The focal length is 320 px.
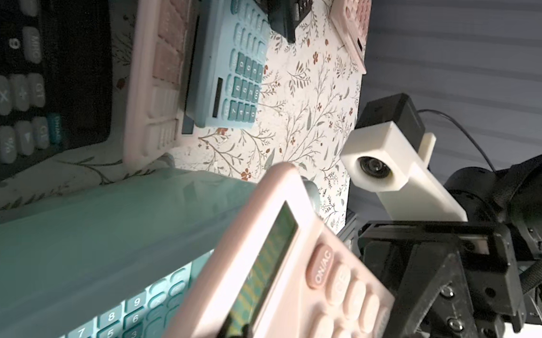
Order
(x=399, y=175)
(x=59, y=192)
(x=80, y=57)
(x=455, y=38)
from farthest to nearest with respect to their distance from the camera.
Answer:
(x=455, y=38) → (x=59, y=192) → (x=80, y=57) → (x=399, y=175)

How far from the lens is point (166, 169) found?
1.009 ft

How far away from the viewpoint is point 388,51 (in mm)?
689

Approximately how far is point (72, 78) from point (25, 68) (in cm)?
3.6

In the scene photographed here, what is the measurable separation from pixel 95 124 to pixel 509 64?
679 mm

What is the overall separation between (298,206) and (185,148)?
0.233m

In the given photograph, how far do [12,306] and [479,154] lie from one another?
739mm

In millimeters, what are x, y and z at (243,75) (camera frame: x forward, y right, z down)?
(327, -25, -86)

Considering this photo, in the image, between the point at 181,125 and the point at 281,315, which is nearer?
the point at 281,315

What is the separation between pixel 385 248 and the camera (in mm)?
186

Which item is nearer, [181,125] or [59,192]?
[59,192]

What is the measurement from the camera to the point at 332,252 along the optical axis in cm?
12.6

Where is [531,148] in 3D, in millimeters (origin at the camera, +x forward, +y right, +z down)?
(567, 520, -38)

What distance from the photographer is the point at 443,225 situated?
0.179 m

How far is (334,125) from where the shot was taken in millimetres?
600

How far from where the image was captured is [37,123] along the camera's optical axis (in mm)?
192

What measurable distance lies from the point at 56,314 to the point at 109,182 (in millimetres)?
174

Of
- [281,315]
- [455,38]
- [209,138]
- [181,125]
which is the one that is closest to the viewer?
[281,315]

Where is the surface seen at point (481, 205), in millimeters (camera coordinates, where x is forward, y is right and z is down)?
(207, 149, 25)

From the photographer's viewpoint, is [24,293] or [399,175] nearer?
[24,293]

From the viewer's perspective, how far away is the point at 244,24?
29.5 centimetres

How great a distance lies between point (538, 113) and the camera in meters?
0.547

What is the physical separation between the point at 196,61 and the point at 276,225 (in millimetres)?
184
